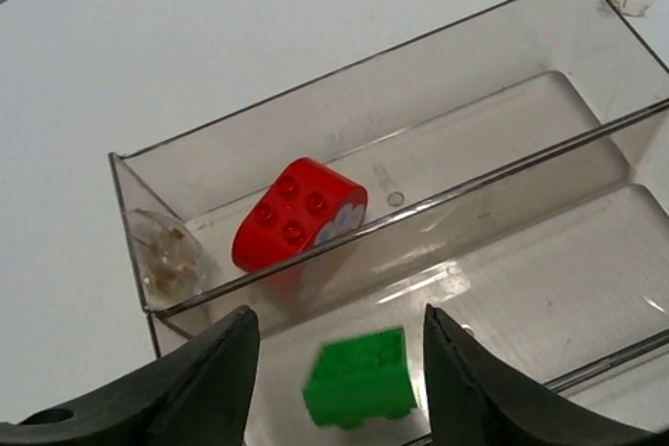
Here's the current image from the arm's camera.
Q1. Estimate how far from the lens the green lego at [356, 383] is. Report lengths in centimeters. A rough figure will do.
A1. I'd say 20 cm.

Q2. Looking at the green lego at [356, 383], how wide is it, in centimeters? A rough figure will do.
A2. Close to 4 cm.

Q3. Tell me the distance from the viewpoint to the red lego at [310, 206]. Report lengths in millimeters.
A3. Roughly 235 mm.

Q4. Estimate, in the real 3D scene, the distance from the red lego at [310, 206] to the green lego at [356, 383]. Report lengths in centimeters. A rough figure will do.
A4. It's about 8 cm.

